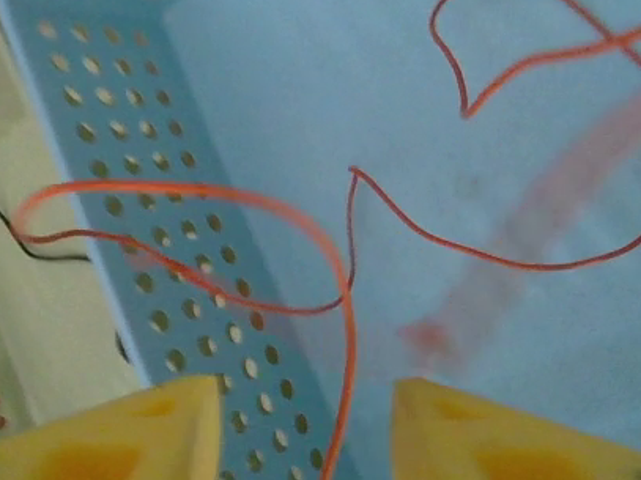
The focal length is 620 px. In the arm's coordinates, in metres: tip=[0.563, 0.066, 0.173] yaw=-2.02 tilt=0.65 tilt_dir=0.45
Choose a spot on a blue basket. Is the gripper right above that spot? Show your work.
Blue basket: at (191, 43)
Spot straight below the gripper: (515, 253)
Error right in the picture ~ -0.144 m
Error up in the picture ~ 0.082 m
Picture right, in the arm's axes = (cos(yaw), sin(yaw)) = (cos(-2.02), sin(-2.02)) = (-0.434, -0.901)
Picture up, in the arm's axes = (-sin(yaw), cos(yaw)) = (0.901, -0.434)
Move = error right * picture right + error up * picture up = -0.144 * (-0.434, -0.901) + 0.082 * (0.901, -0.434) = (0.136, 0.094) m
Target = tip + move = (0.563, 0.066) + (0.136, 0.094) = (0.699, 0.160) m
Length of the move = sqrt(0.136**2 + 0.094**2) = 0.165 m
Lined up (within 0.02 m)? 0.165 >= 0.02, so no
